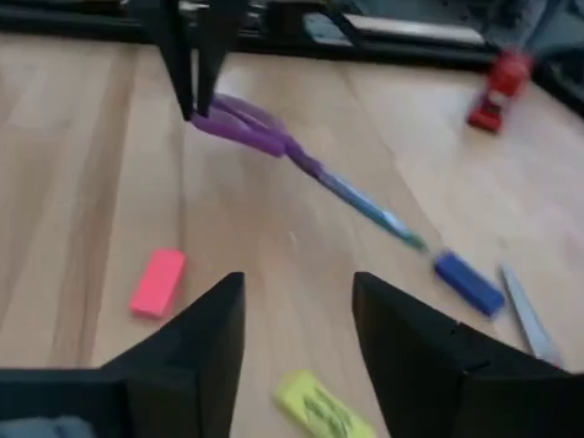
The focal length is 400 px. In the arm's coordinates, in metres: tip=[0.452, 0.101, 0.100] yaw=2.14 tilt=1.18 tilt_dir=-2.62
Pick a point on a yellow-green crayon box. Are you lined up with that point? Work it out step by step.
Yellow-green crayon box: pixel (330, 420)
Going straight down, the gripper lands at: (256, 430)
Gap right in the picture ≈ 0.034 m
Gap up in the picture ≈ 0.005 m
Picture right, in the arm's axes = (cos(yaw), sin(yaw)) = (cos(2.14), sin(2.14)) = (-0.539, 0.842)
Picture up, in the arm's axes = (-sin(yaw), cos(yaw)) = (-0.842, -0.539)
Move = gap right × picture right + gap up × picture up = 0.034 × (-0.539, 0.842) + 0.005 × (-0.842, -0.539) = (-0.023, 0.026) m
New position = tip + move = (0.452, 0.101) + (-0.023, 0.026) = (0.429, 0.127) m
Length of the move = √((-0.023)² + 0.026²) = 0.035 m
Lined up (within 0.02 m)? 0.035 ≥ 0.02, so no
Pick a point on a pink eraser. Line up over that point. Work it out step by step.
Pink eraser: pixel (150, 303)
Going straight down, the gripper lands at: (256, 430)
Gap right in the picture ≈ -0.059 m
Gap up in the picture ≈ 0.059 m
Picture right, in the arm's axes = (cos(yaw), sin(yaw)) = (cos(2.14), sin(2.14)) = (-0.539, 0.842)
Picture up, in the arm's axes = (-sin(yaw), cos(yaw)) = (-0.842, -0.539)
Move = gap right × picture right + gap up × picture up = -0.059 × (-0.539, 0.842) + 0.059 × (-0.842, -0.539) = (-0.018, -0.081) m
New position = tip + move = (0.452, 0.101) + (-0.018, -0.081) = (0.434, 0.020) m
Length of the move = √((-0.018)² + (-0.081)²) = 0.083 m
Already lined up (within 0.02 m)? 0.083 ≥ 0.02, so no
